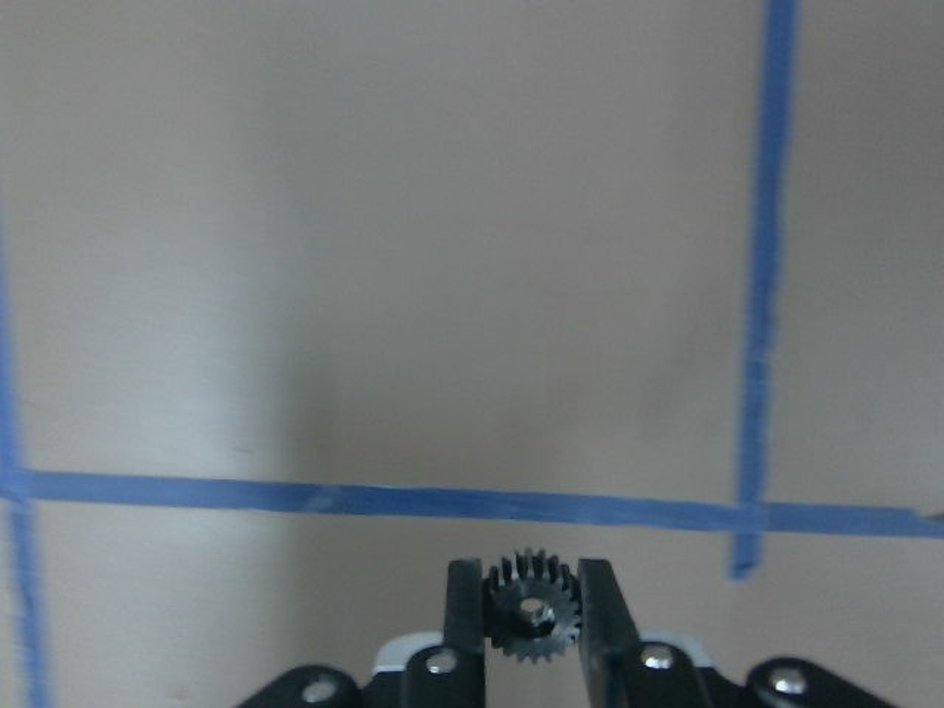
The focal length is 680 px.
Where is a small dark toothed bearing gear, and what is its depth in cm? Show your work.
Position in the image: (533, 601)
Edges: (529, 549), (536, 661)
Size in the image = sqrt((536 - 529)^2 + (661 - 549)^2) = 112 px
Physical size ≈ 2.3 cm
Distance from the camera = focal length * physical size / size in the image = 680 * 2.3 / 112 = 14.0 cm
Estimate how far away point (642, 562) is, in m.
0.228
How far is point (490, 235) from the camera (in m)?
0.214
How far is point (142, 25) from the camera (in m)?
0.207
